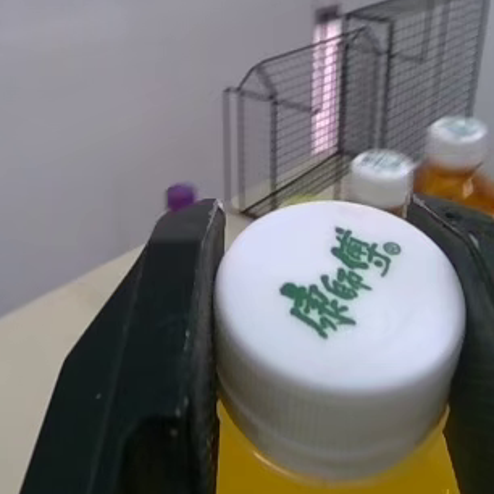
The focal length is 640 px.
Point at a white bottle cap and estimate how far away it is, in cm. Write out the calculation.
Pixel: (343, 313)
Edges: (339, 202), (339, 480)
Size in pixels = 480 - 202 = 278 px
True size ≈ 3.5 cm
Depth = focal length * true size / size in pixels = 640 * 3.5 / 278 = 8.1 cm
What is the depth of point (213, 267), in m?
0.085
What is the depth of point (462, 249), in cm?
8.0
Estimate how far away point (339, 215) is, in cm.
8.9
